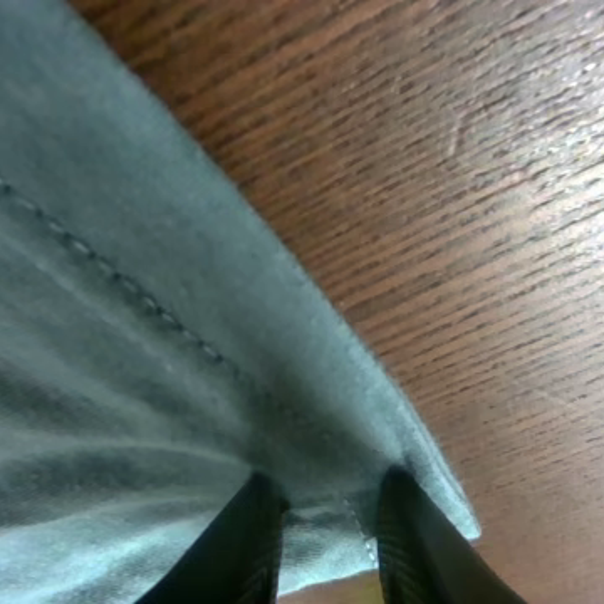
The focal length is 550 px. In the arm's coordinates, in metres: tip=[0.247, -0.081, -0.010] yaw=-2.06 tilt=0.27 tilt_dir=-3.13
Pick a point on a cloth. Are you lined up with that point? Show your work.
Cloth: at (76, 349)
Where the gripper would land: (325, 496)
Gap right in the picture: about -0.033 m
Gap up in the picture: about 0.036 m
Picture right, in the arm's axes = (cos(yaw), sin(yaw)) = (cos(-2.06), sin(-2.06)) = (-0.470, -0.883)
Picture up, in the arm's axes = (-sin(yaw), cos(yaw)) = (0.883, -0.470)
Move = gap right * picture right + gap up * picture up = -0.033 * (-0.470, -0.883) + 0.036 * (0.883, -0.470) = (0.047, 0.012) m
New position = tip + move = (0.247, -0.081) + (0.047, 0.012) = (0.294, -0.069) m
Length of the move = sqrt(0.047^2 + 0.012^2) = 0.049 m
Lined up (within 0.02 m)? 0.049 >= 0.02, so no
